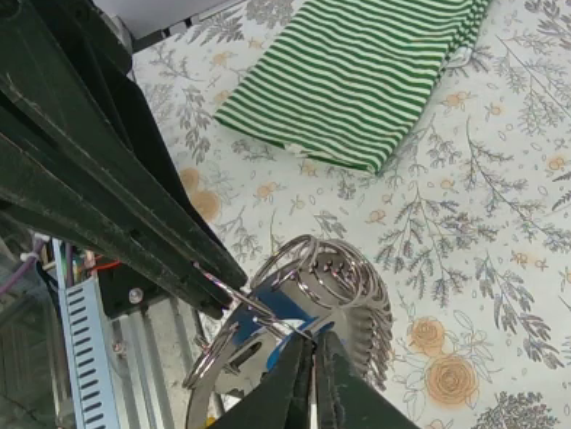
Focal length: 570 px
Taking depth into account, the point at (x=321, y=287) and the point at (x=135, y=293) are 41.2 centimeters apart.
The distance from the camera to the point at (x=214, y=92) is 64.5 centimeters.
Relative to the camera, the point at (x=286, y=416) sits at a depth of 8.7 centimeters.
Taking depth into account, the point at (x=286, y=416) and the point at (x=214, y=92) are 58.7 centimeters apart.
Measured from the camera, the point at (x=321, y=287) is 15.6 centimeters away.
